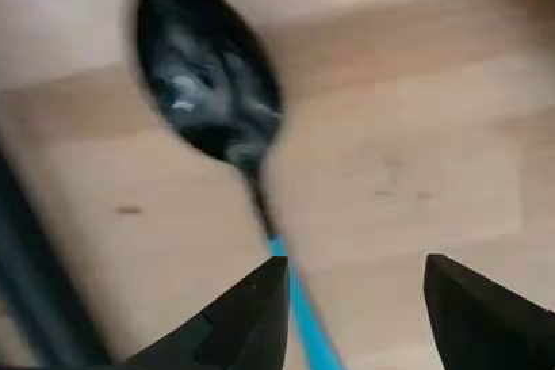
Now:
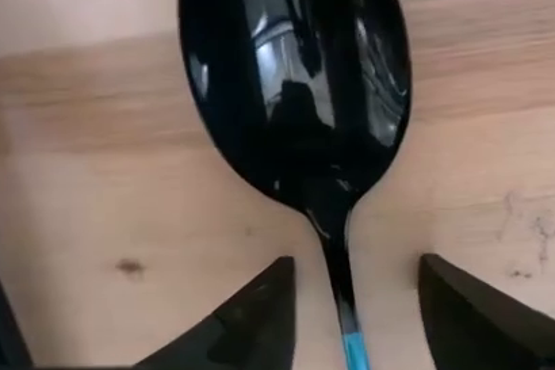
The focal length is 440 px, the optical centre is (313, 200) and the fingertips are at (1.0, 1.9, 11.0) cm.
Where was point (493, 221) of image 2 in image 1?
[359, 159]
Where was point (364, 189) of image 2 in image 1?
[267, 144]
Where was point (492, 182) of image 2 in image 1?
[353, 134]
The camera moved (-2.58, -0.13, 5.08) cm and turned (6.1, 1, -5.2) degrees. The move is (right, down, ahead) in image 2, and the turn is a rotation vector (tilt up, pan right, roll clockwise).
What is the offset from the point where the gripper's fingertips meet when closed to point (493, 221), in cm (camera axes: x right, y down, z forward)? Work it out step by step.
In image 1: (359, 159)
Lens distortion: small
Corrected for the turn = (359, 159) rotated by (-6.1, -1, 5.2) degrees = (352, 210)
Shift in x = 352 − 493 = -141 px
Pixels from centre = 352 − 313 = 39 px
Depth = (focal length × move right − pixels from centre × move ahead) / shift = (440 × (-2.58) − 39 × 5.08) / (-141) = (-1135.2 − 198.12) / (-141) = -1333.32 / (-141) = 9.5 cm
Right of the camera = (x − centre x) × depth / focal length = (493 − 313) × 9.5 / 440 = 3.9 cm
Down from the camera = (y − centre y) × depth / focal length = (221 − 200) × 9.5 / 440 = 0.5 cm
Offset = (right, down, depth) − fingertips = (3.9, 0.5, 9.5) − (1.0, 1.9, 11.0) = (2.9, -1.4, -1.5) cm
Between the fingers? no
